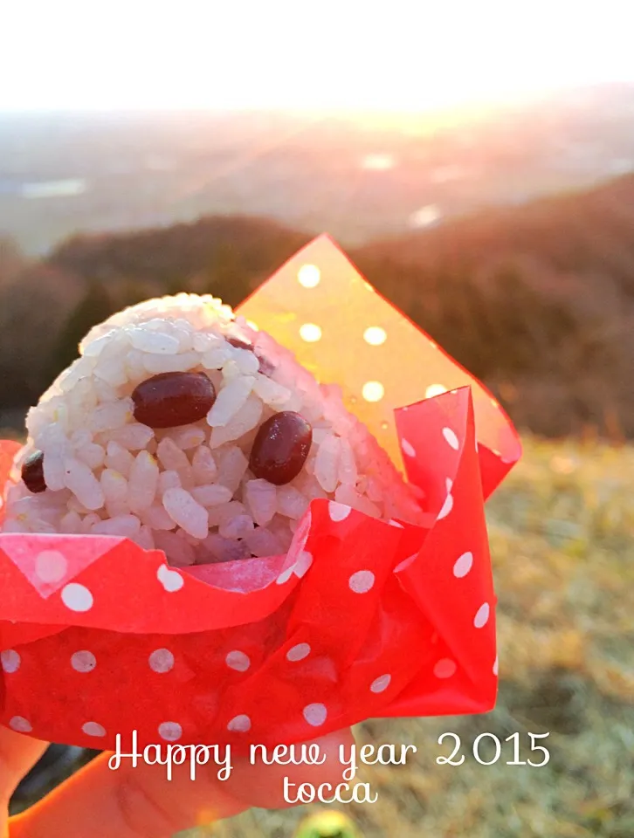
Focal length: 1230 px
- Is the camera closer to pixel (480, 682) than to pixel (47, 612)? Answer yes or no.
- no
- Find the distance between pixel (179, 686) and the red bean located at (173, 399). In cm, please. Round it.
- ~4 centimeters
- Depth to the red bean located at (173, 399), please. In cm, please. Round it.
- ~19 centimeters
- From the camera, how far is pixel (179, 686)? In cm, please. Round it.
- ~18 centimeters
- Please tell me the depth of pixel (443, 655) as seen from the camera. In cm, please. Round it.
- ~20 centimeters
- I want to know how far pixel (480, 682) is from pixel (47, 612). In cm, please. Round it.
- ~7 centimeters
